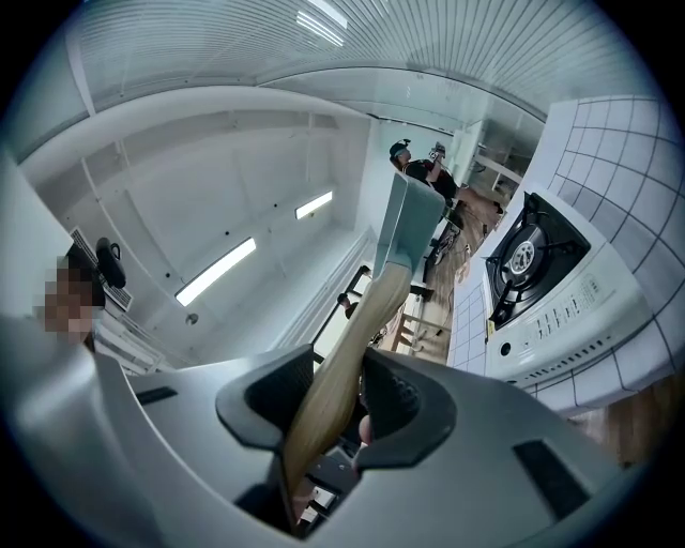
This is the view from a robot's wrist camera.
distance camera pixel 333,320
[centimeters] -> 356.8 cm
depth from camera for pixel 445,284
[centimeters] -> 303.5 cm
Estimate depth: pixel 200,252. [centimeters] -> 196.2 cm
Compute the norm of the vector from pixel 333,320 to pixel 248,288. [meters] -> 1.952 m
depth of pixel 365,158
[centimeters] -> 360.4 cm
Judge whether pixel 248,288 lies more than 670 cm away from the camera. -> no
